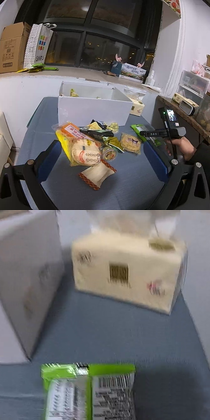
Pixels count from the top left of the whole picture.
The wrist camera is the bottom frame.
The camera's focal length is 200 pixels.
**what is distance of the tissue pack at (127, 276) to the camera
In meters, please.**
0.220

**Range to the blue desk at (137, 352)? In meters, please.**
0.182

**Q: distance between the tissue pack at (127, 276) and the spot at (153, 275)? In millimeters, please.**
31

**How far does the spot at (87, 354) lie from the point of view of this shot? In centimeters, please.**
18.1

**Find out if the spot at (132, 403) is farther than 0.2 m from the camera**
No

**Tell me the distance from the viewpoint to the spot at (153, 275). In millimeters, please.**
204

